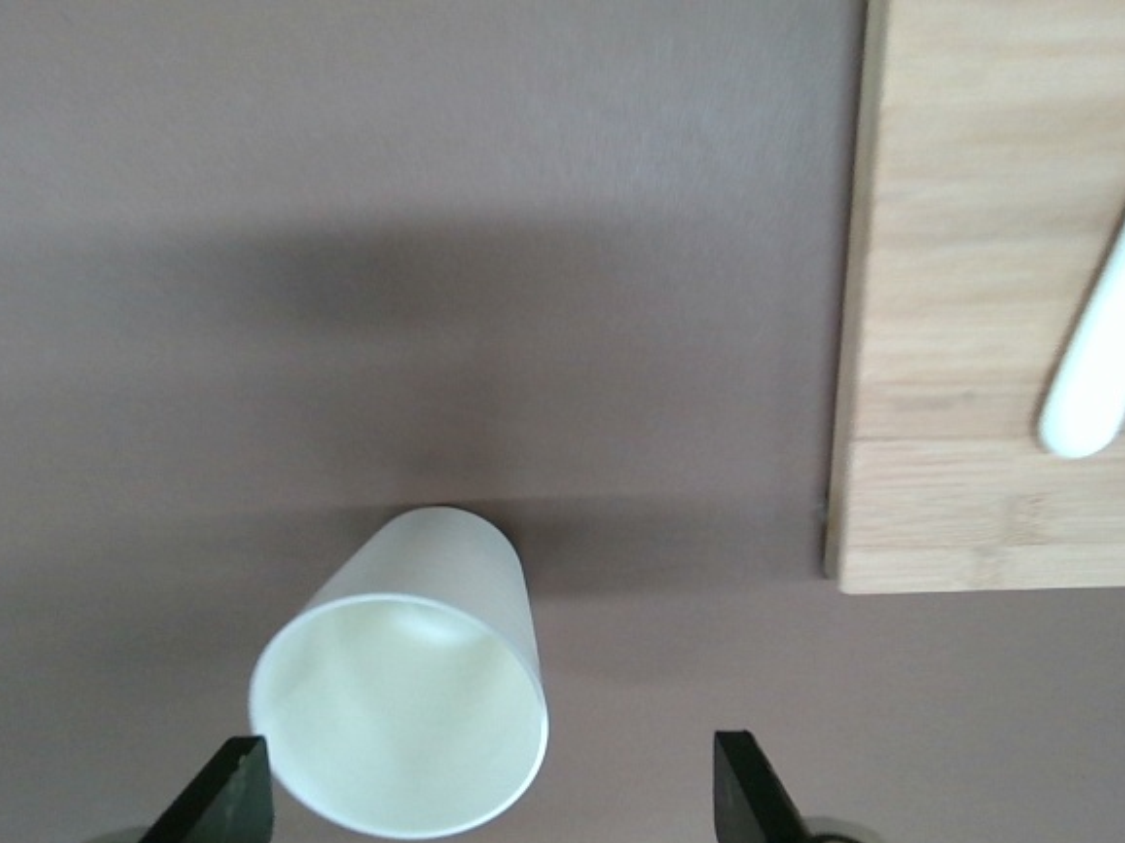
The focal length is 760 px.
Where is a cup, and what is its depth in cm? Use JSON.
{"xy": [396, 701], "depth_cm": 23.0}
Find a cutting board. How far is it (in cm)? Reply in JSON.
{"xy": [1007, 127], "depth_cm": 20.4}
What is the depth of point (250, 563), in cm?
26.7
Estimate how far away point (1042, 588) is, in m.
0.25
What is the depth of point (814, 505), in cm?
25.6
